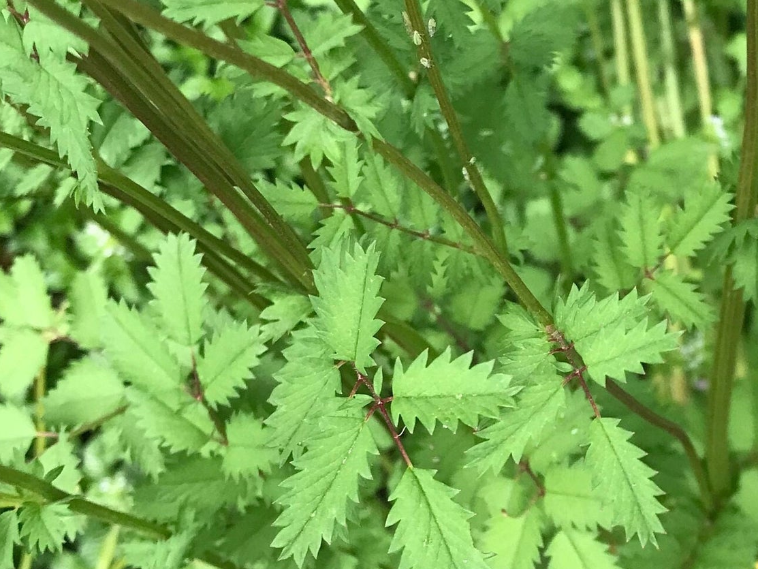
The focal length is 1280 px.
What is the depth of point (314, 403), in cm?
17.8
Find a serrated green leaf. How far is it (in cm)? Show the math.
Position in the image: (323, 480)
Opposite edges: (292, 561), (355, 405)
Apparent size = √((355 − 292)² + (561 − 405)²) = 168 px
Actual size ≈ 2.3 cm
Distance from the camera = focal length × actual size ÷ apparent size = 1280 × 2.3 ÷ 168 = 17.5 cm
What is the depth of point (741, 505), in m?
0.28
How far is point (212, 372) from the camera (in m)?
0.23
